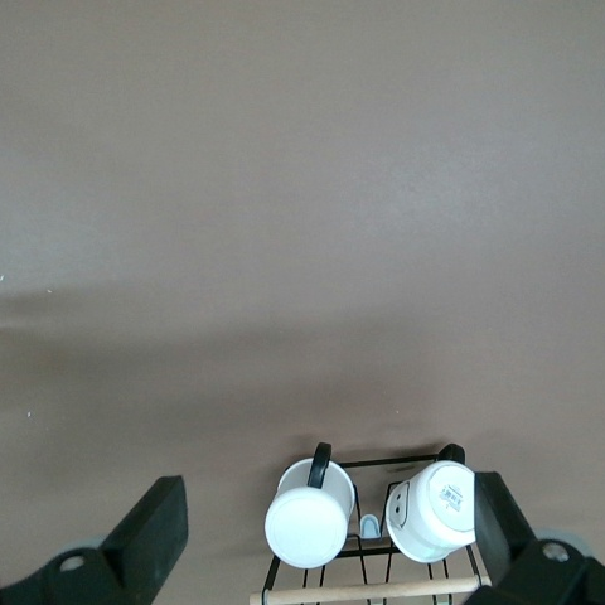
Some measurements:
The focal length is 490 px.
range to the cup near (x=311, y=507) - 50.5 cm
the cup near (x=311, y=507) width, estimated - 8.0 cm
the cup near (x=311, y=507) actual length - 11.6 cm
